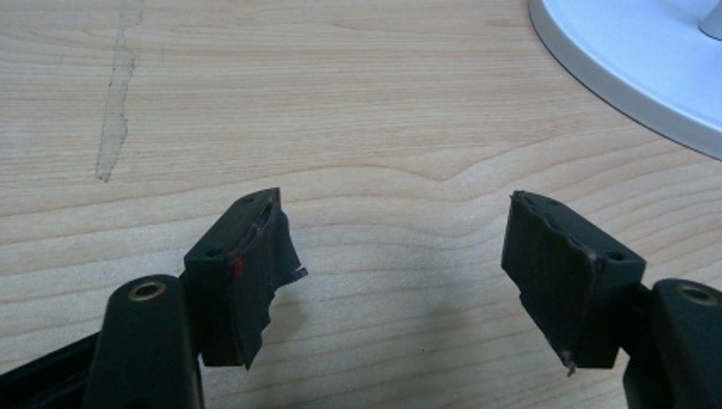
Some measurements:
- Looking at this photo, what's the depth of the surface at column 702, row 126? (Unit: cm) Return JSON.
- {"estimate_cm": 16.3}
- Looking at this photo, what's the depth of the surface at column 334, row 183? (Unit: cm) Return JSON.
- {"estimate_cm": 14.0}
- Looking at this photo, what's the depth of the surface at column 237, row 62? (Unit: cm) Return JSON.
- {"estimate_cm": 17.4}
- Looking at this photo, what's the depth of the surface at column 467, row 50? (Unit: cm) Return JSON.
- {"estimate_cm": 19.8}
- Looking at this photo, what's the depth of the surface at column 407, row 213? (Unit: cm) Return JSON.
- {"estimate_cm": 13.6}
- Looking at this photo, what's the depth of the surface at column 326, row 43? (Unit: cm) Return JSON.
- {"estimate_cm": 18.8}
